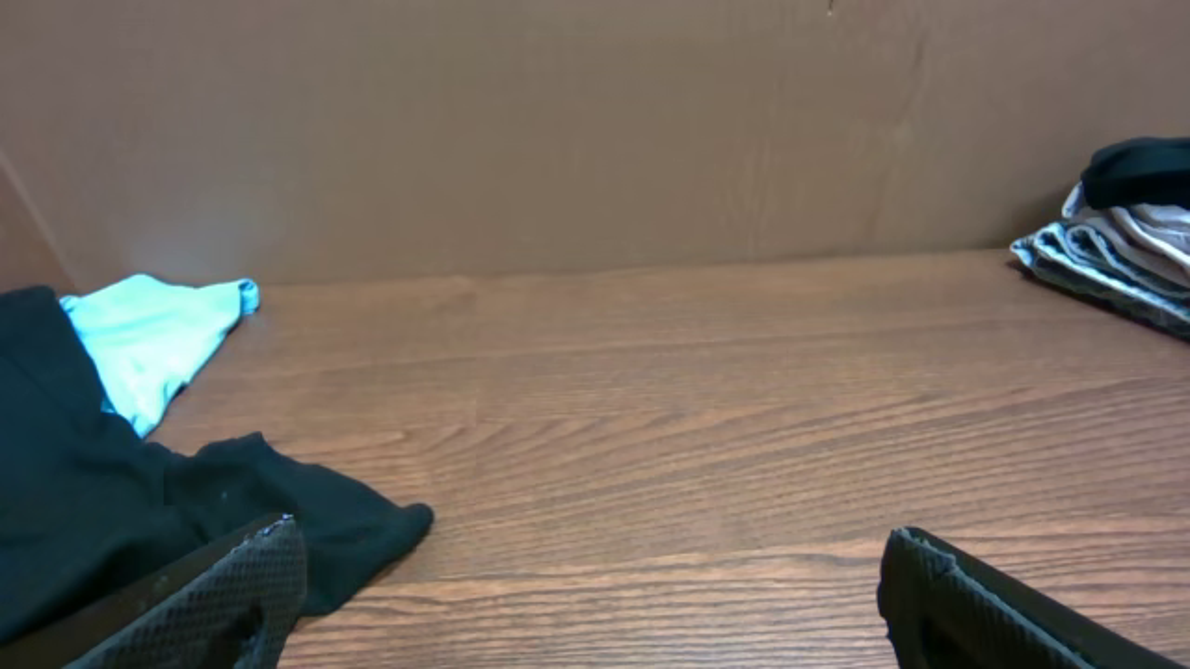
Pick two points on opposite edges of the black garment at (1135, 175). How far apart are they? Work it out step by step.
Actual size ~ 5.4 cm
Edge pixels: (1135, 140), (1136, 203)
Size in pixels = sqrt((1136 - 1135)**2 + (203 - 140)**2) = 63 px
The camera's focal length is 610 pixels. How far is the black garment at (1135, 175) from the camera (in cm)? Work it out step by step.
Distance = focal length * actual size / size in pixels = 610 * 5.4 / 63 = 52.3 cm
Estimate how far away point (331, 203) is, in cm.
55.6
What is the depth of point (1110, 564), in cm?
29.7
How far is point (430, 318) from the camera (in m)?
0.531
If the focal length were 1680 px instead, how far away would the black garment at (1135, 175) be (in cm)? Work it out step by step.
Distance = focal length * actual size / size in pixels = 1680 * 5.4 / 63 = 144.0 cm
